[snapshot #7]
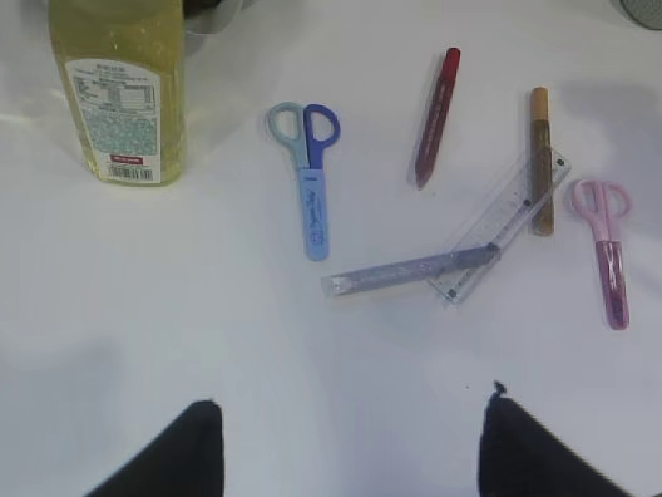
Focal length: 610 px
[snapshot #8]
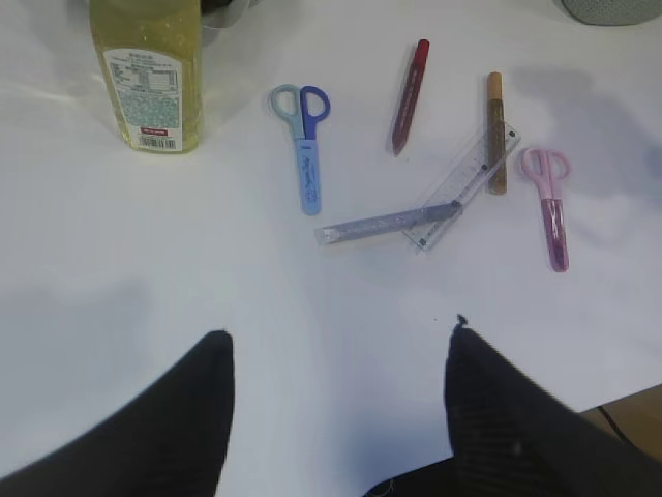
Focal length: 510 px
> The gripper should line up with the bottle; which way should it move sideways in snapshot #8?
Left.
